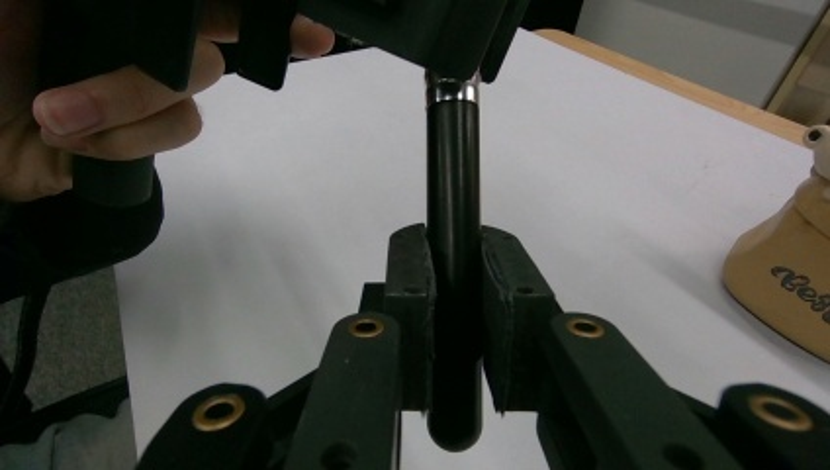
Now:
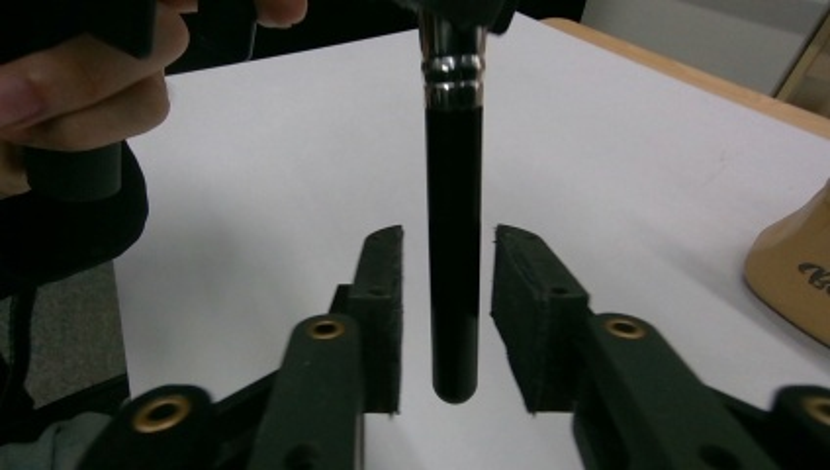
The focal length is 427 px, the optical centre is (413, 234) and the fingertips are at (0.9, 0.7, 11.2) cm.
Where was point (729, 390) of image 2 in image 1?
[686, 390]
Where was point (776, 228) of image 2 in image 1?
[752, 233]
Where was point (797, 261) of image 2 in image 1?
[770, 265]
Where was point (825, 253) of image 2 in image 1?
[795, 257]
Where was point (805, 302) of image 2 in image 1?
[778, 304]
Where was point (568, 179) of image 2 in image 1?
[560, 184]
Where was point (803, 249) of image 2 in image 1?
[775, 253]
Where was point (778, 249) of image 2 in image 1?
[753, 253]
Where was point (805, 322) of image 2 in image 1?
[779, 323]
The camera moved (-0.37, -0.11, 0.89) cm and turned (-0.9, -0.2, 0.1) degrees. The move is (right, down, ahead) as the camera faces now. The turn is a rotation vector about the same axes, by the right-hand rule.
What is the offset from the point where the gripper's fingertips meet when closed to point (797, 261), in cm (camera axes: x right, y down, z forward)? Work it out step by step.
Same point in image 1: (770, 265)
Lens distortion: small
With the camera's turn undone = (770, 265) rotated by (0.9, 0.2, -0.1) degrees = (772, 258)
Shift in x = 772 - 797 = -25 px
Pixels from centre = 772 - 413 = 359 px
Depth = (focal length · move right - pixels from centre · move ahead) / shift = (427 · (-0.37) - 359 · 0.89) / (-25) = (-157.99 - 319.51) / (-25) = -477.5 / (-25) = 19.1 cm
Right of the camera ≈ 17.4 cm
Down from the camera ≈ 1.2 cm
Offset = (right, down, depth) - fingertips = (17.4, 1.2, 19.1) - (0.9, 0.7, 11.2) = (16.5, 0.5, 7.9) cm
Between the fingers? no
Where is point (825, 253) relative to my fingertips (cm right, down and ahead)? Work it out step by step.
Same point in image 1: (795, 257)
Lens distortion: small
With the camera's turn undone = (795, 257) rotated by (0.9, 0.2, -0.1) degrees = (797, 250)
Shift in x = 797 - 825 = -28 px
Pixels from centre = 797 - 413 = 384 px
Depth = (focal length · move right - pixels from centre · move ahead) / shift = (427 · (-0.37) - 384 · 0.89) / (-28) = (-157.99 - 341.76) / (-28) = -499.75 / (-28) = 17.8 cm
Right of the camera = (x - centre x) · depth / focal length = (825 - 413) · 17.8 / 427 = 17.2 cm
Down from the camera = (y - centre y) · depth / focal length = (253 - 234) · 17.8 / 427 = 0.8 cm
Offset = (right, down, depth) - fingertips = (17.2, 0.8, 17.8) - (0.9, 0.7, 11.2) = (16.3, 0.1, 6.6) cm
Between the fingers? no
